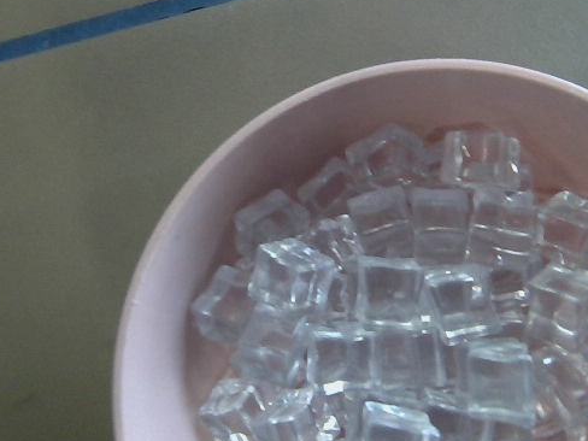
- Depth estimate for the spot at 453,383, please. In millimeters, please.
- about 207 mm
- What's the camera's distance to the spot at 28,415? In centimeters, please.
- about 27.7 cm
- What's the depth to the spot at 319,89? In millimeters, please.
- about 173 mm
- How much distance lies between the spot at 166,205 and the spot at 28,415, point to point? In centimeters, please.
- about 12.1 cm
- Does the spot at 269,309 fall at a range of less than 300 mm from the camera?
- yes
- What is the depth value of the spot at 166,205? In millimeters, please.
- about 276 mm
